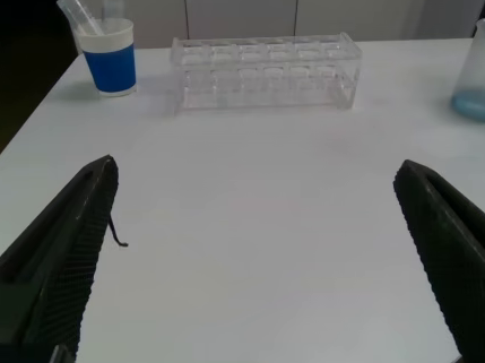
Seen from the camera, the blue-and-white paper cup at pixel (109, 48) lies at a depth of 48 centimetres.
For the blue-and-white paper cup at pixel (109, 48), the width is 6 centimetres.
